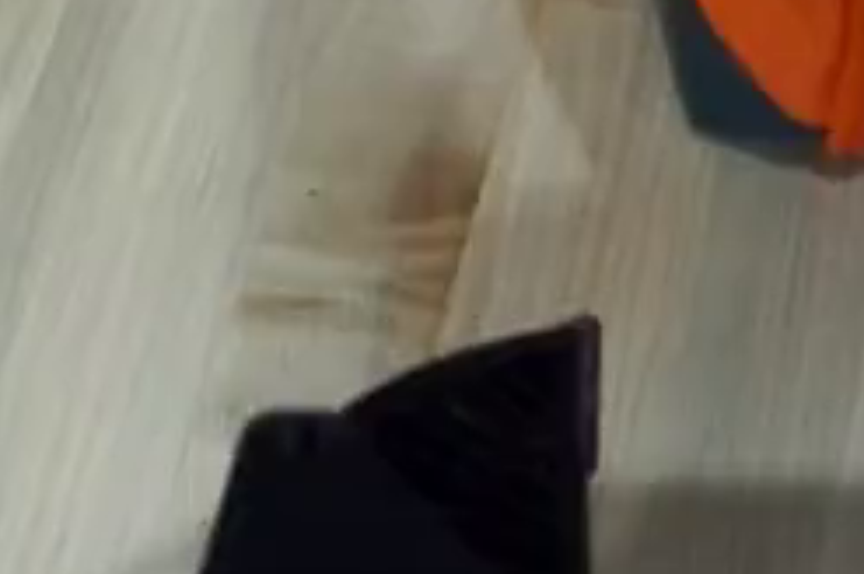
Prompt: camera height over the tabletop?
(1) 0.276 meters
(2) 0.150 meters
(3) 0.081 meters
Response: (1) 0.276 meters

